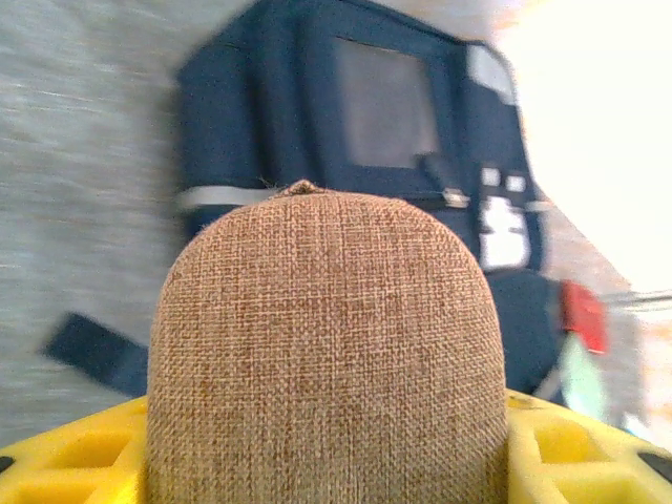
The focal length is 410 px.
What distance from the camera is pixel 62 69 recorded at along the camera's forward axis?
0.237 meters

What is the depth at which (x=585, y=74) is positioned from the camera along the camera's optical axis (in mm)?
443

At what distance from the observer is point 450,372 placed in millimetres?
65

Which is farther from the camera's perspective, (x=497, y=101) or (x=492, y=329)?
(x=497, y=101)

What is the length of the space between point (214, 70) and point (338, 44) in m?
0.077

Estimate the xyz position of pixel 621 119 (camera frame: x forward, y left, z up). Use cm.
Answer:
(47.9, -34.0, 15.7)

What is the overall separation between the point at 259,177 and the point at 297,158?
0.089 feet

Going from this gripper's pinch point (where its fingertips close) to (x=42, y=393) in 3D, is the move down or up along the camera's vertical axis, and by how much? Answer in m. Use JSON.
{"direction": "down", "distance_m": 0.034}

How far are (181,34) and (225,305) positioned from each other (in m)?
0.291

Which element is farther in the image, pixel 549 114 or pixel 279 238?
pixel 549 114

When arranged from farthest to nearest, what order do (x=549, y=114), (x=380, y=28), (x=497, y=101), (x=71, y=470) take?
1. (x=549, y=114)
2. (x=497, y=101)
3. (x=380, y=28)
4. (x=71, y=470)

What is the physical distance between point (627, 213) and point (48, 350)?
2.368ft

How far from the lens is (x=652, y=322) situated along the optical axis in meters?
0.769

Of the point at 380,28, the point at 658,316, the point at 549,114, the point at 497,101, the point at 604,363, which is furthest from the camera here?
the point at 658,316

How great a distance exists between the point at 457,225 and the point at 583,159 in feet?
1.236

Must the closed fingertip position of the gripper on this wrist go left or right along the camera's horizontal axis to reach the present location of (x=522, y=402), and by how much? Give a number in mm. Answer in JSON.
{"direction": "right", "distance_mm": 36}

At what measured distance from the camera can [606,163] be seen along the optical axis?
1.778 feet

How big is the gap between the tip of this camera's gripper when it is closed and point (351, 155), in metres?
0.170

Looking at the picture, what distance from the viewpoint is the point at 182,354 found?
0.207 ft

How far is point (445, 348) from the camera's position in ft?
0.214

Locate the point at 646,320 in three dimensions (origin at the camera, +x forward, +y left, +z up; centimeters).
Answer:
(77.7, -60.0, -12.9)

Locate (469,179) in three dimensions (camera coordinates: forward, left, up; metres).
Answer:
(0.302, -0.102, 0.054)

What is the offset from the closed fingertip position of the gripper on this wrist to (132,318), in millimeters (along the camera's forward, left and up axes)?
(139, 113, -3)

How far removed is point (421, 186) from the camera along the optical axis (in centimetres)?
26.4

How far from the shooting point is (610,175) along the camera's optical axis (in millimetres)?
558

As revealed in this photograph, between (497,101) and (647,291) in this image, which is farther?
(647,291)

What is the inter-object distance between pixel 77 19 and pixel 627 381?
0.817m
